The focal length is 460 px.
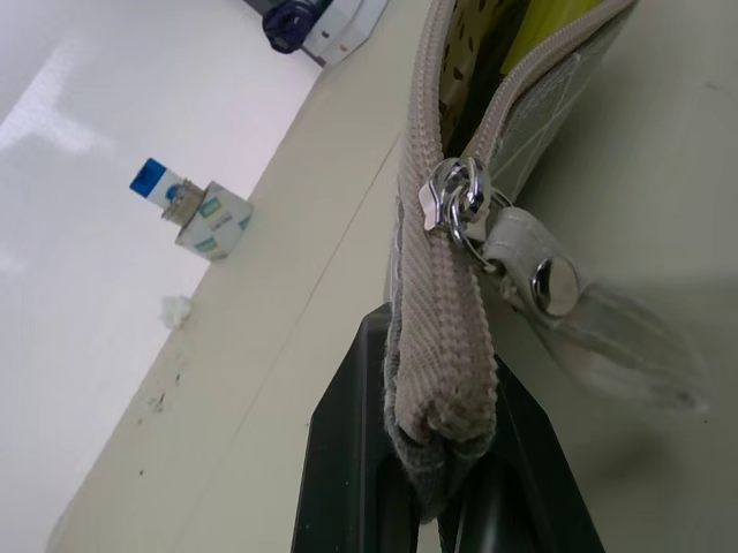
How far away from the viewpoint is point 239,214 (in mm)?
542

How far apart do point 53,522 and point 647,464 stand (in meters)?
0.86

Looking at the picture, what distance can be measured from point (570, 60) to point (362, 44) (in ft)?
1.64

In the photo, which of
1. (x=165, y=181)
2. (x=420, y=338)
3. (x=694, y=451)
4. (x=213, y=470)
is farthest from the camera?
(x=165, y=181)

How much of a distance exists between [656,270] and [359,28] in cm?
52.3

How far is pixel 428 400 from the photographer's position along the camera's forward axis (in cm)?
5.6

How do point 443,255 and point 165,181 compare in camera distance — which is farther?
point 165,181

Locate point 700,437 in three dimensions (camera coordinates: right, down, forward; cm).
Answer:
(6.4, 3.0, 8.6)

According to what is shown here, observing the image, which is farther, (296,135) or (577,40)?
(296,135)

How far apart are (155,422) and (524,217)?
480 mm

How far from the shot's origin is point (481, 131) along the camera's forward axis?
0.276 ft

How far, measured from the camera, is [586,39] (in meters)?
0.11

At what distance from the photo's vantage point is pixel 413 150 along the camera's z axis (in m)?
0.08

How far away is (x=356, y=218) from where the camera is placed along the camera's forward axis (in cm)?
30.0

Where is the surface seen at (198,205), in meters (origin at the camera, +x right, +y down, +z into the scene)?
(-0.198, -0.086, 0.527)

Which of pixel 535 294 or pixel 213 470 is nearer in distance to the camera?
pixel 535 294

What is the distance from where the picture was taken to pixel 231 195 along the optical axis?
54.5 centimetres

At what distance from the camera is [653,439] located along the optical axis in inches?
3.57

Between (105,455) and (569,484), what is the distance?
648 millimetres

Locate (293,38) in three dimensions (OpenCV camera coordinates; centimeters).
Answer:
(-9.0, -28.7, 53.4)

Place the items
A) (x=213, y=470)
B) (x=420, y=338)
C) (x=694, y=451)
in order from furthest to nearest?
1. (x=213, y=470)
2. (x=694, y=451)
3. (x=420, y=338)

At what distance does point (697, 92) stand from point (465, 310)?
0.12m

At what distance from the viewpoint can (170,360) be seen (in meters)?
0.54
